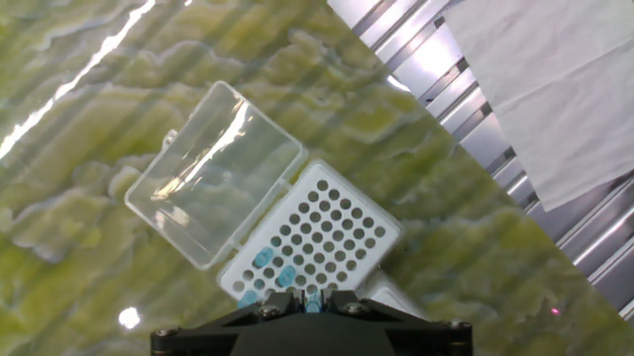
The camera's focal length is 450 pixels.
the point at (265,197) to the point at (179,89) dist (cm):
11.5
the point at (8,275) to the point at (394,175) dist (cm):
33.9
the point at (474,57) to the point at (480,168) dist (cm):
9.0
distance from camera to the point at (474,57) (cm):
36.5
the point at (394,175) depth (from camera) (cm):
36.9
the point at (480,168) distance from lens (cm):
36.7
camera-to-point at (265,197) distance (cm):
37.2
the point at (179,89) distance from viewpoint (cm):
37.3
